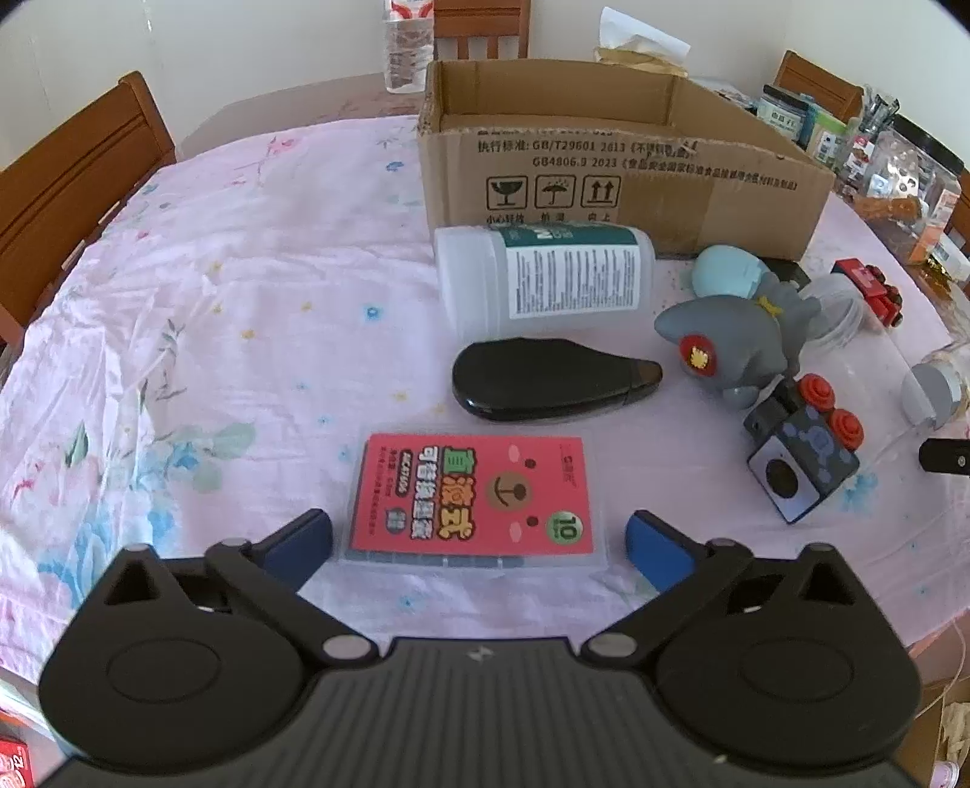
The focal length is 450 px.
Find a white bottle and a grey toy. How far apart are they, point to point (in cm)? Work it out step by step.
White bottle: at (516, 280), depth ≈ 15.6 cm
Grey toy: at (735, 343), depth ≈ 15.2 cm
Gap across the image ≈ 8.7 cm
Depth gap = 15.6 - 15.2 = 0.4 cm
Total distance = √(gap across the image² + depth gap²) = √(8.7² + 0.4²) = 8.7 cm
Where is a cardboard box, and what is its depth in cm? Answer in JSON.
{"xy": [520, 140], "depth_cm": 17.7}
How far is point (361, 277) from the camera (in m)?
0.228
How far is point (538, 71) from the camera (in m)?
0.333
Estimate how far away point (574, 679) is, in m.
0.052
